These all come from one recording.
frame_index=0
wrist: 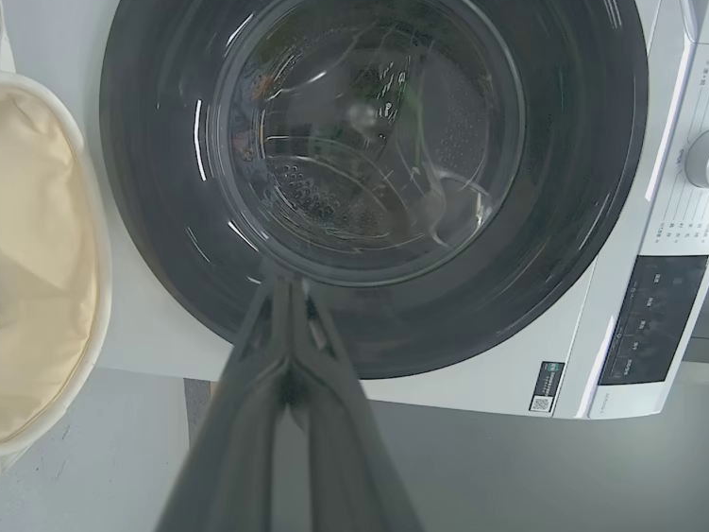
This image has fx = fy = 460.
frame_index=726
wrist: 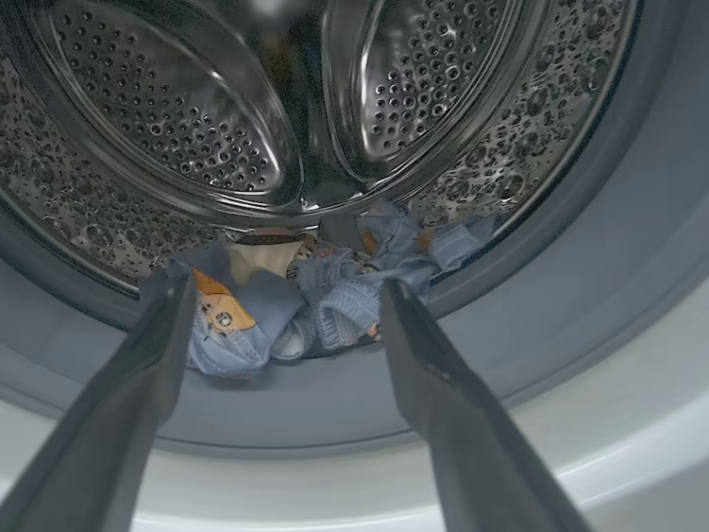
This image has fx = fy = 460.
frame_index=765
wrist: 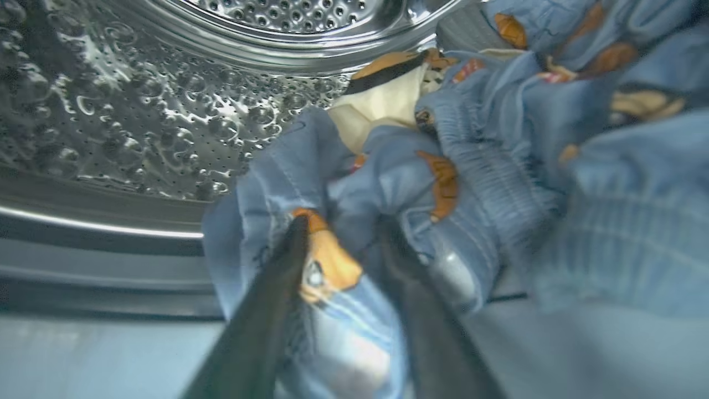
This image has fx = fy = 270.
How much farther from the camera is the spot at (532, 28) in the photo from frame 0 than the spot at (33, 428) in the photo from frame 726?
191 mm
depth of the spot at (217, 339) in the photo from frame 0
559 mm
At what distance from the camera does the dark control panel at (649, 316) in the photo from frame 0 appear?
473 mm
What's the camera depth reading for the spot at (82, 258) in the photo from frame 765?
123 mm
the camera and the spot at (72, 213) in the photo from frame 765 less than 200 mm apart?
yes
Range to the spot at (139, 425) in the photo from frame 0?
1155 mm
